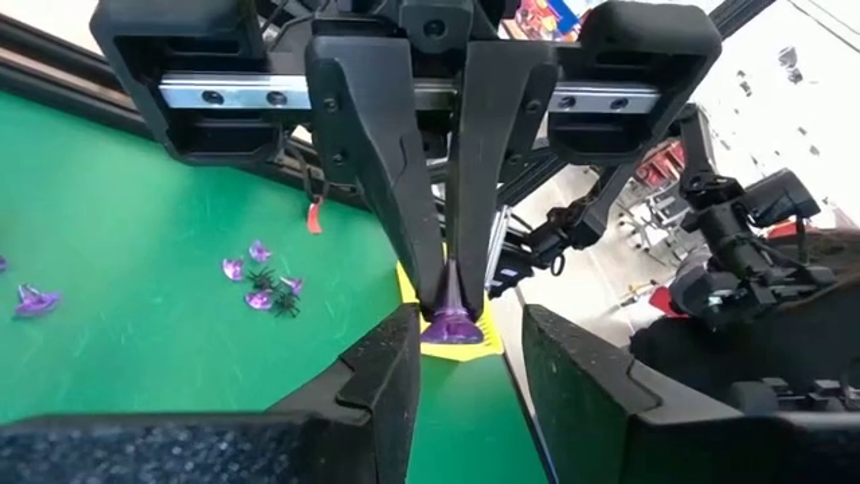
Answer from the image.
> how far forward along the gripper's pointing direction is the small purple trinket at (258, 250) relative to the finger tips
Around 30.8 cm
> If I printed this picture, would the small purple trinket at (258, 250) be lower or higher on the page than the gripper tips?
Higher
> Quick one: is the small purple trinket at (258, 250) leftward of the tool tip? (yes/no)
Yes
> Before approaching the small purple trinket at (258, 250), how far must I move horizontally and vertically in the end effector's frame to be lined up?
18.6 cm left, 9.7 cm down
